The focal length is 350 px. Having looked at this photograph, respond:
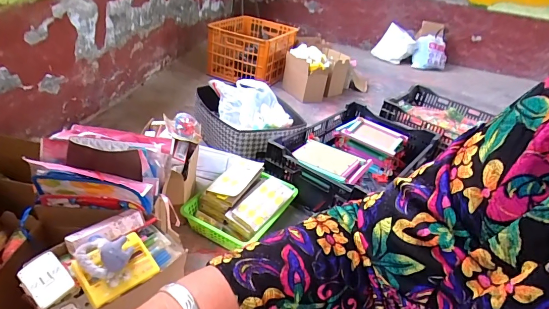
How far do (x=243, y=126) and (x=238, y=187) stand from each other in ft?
1.494

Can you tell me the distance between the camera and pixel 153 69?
6.998 feet

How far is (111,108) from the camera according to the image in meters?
1.739

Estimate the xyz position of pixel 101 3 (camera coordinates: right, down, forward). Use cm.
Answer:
(-74.9, -65.1, 151.7)

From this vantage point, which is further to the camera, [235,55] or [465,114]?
[235,55]

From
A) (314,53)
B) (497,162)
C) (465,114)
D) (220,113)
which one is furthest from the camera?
(314,53)

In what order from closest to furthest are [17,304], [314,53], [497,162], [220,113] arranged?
[497,162]
[17,304]
[220,113]
[314,53]

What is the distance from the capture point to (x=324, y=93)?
7.168ft

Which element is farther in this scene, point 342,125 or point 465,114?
point 465,114

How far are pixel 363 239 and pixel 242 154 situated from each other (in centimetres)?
99.6

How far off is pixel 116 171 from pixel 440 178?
655 millimetres

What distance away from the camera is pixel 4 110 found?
1.078 metres

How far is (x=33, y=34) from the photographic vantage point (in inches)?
44.72

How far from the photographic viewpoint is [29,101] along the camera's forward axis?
116.8cm

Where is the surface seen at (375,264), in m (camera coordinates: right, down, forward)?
(0.086, 0.094, 0.303)

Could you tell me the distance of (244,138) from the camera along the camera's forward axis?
1.256 meters

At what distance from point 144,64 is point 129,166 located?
1.468 meters

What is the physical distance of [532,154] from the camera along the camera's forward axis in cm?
19.0

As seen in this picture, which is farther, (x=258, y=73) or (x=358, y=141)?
(x=258, y=73)

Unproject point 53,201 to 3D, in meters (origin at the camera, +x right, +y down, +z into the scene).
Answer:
(-0.449, 0.095, 0.715)

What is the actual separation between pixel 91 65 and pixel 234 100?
0.632 m

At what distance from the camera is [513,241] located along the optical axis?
20.1cm

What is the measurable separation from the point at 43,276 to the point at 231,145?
0.762 m
